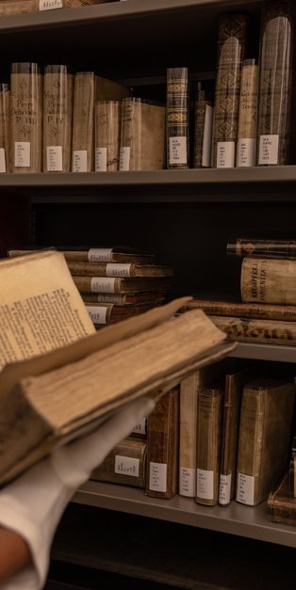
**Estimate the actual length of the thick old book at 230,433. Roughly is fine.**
22 cm

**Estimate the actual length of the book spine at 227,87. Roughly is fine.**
24 cm

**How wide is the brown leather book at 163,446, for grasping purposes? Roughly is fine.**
5 cm

